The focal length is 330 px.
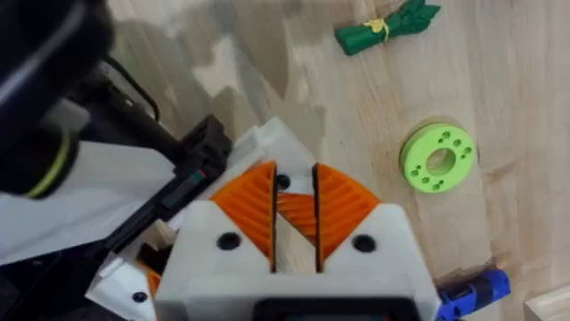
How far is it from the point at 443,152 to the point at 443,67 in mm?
105

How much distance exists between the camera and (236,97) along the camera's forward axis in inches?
14.17

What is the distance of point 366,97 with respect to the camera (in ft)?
1.23

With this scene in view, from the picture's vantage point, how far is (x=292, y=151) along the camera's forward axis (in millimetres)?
207

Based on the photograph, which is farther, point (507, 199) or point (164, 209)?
point (507, 199)

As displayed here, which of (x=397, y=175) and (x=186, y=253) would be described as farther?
(x=397, y=175)

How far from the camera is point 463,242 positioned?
47.4cm

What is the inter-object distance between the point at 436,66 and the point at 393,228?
288 millimetres

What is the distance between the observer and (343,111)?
378mm

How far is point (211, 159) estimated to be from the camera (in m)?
0.18

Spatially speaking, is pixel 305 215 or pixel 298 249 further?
pixel 298 249

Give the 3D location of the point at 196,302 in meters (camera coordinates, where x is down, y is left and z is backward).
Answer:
(0.050, 0.032, -0.112)

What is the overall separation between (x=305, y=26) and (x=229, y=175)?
218 millimetres

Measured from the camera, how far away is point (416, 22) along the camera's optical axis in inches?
12.94

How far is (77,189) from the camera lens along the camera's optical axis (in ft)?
0.43

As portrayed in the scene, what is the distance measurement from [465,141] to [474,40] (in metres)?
0.11

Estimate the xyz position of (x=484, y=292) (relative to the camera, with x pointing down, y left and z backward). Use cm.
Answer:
(19.8, -28.4, -47.2)
